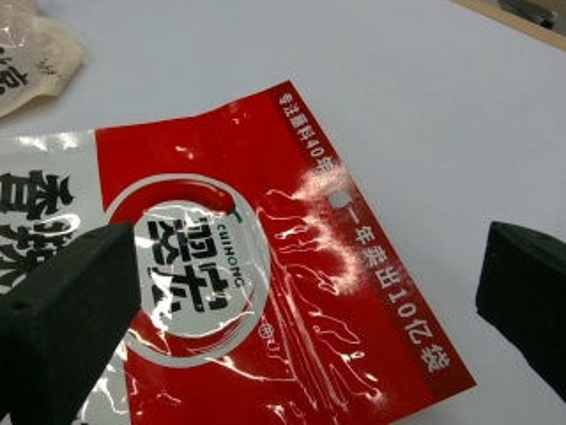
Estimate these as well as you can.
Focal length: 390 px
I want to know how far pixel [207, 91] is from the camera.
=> 21 centimeters
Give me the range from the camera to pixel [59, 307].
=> 6 centimeters
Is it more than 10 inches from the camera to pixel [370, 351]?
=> no
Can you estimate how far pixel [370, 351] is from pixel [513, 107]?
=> 21 centimeters
